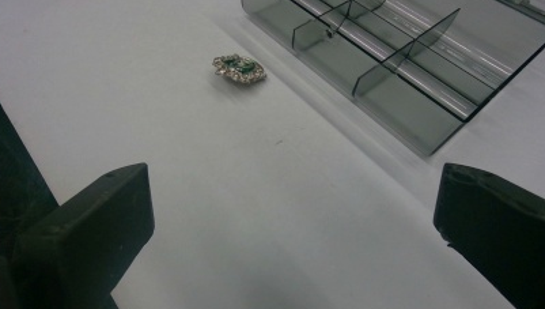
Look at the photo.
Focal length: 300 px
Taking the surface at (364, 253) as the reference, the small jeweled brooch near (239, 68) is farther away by five centimetres.
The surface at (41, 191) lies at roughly seventeen centimetres from the camera.
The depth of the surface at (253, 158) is eighteen centimetres.
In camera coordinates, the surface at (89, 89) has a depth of twenty centimetres.
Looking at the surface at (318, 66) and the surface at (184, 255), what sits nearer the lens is the surface at (184, 255).
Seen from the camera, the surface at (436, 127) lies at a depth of twenty centimetres.
